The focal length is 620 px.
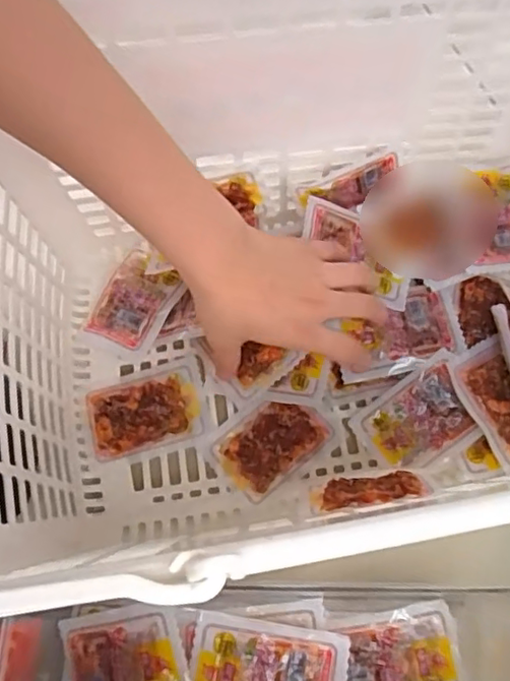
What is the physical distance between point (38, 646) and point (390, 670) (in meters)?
0.231

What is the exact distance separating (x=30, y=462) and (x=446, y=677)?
28.8cm

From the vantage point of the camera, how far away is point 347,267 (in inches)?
16.22

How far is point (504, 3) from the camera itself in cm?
36.2

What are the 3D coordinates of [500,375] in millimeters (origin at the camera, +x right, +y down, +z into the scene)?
(181, 26, 438)

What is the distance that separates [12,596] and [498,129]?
42.4 cm

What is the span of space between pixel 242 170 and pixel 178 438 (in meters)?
0.204

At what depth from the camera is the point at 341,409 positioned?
46.8cm

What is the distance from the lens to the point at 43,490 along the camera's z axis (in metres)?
0.392

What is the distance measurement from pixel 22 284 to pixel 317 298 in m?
0.196

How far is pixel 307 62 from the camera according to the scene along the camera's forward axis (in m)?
0.395

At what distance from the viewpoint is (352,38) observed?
0.384 meters

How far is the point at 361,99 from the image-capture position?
431 mm

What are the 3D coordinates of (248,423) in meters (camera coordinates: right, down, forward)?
(-0.003, 0.062, 0.461)

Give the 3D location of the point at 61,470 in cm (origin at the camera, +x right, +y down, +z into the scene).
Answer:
(-12.7, 8.7, 42.5)

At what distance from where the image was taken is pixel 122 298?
490 mm

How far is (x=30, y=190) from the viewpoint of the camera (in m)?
0.438
